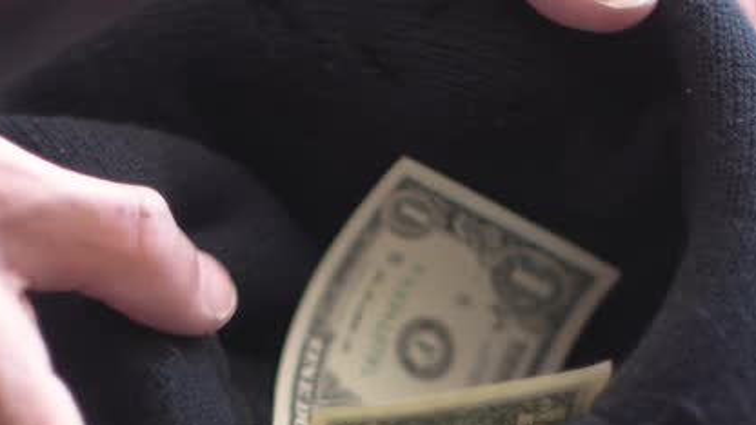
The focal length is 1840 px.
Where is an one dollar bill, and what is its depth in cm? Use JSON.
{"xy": [429, 304], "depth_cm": 48.4}
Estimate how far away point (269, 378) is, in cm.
47.9
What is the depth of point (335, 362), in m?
0.48
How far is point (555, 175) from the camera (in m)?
0.47
